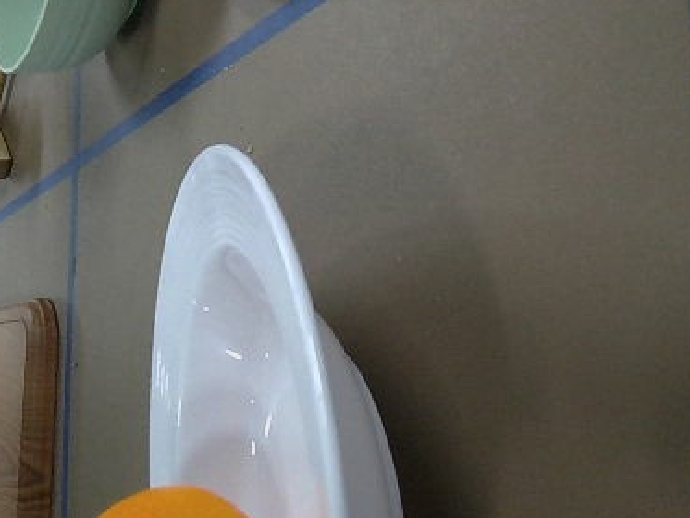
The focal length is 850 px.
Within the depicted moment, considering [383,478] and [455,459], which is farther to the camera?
[455,459]

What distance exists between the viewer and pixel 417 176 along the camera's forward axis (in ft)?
0.835

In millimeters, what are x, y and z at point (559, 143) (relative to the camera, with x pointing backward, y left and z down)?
(-214, -52, -29)

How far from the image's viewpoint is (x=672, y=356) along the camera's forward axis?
18.6cm

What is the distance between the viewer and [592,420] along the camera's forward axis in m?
0.200

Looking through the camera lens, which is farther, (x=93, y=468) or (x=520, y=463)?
(x=93, y=468)

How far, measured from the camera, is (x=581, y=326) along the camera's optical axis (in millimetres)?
204

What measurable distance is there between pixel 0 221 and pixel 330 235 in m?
0.434

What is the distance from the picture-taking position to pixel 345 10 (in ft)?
0.954

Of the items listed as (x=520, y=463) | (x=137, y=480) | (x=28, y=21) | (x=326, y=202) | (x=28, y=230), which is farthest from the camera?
(x=28, y=230)

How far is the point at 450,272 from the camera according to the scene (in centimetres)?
24.0

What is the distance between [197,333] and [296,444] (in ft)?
0.211

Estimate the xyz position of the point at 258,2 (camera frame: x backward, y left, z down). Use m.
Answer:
(-0.339, 0.035, -0.104)

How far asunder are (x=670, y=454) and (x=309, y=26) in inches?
7.59

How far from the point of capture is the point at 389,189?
0.265m

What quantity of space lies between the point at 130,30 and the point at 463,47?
26.3cm

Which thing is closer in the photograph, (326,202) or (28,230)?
(326,202)

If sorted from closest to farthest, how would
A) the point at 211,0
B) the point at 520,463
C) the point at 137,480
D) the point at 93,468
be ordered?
the point at 520,463
the point at 211,0
the point at 137,480
the point at 93,468

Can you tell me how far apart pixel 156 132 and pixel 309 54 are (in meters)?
0.132

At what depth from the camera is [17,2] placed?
0.479 metres

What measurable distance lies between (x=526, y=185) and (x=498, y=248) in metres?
0.018

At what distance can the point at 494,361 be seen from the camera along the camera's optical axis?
0.734 ft

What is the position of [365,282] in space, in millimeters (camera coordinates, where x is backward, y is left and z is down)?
(-271, -6, 7)
